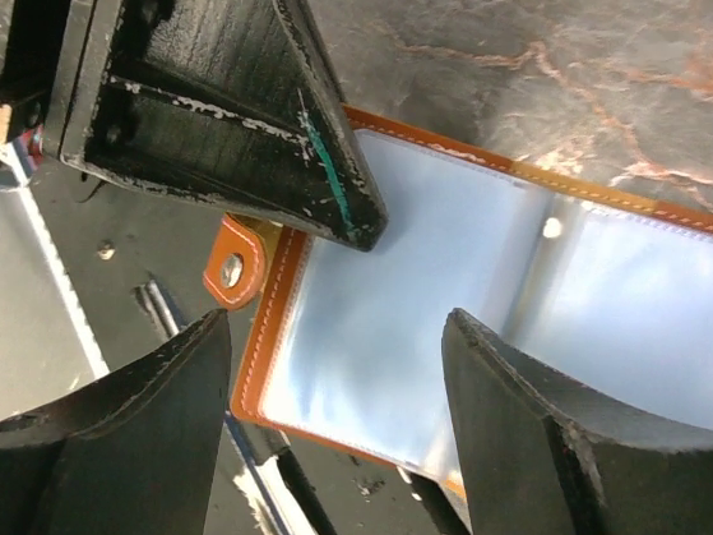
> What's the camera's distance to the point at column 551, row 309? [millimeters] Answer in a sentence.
I'd say 156 millimetres.
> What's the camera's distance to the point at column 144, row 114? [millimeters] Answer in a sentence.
I'd say 129 millimetres.
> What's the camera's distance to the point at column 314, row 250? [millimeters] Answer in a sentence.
I'd say 166 millimetres.
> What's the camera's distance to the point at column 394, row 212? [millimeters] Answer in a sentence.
I'd say 162 millimetres.
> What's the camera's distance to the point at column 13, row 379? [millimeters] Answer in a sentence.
I'd say 316 millimetres.
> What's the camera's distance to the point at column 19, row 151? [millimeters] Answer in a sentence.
I'd say 316 millimetres.
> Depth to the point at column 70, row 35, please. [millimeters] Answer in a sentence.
I'd say 107 millimetres.
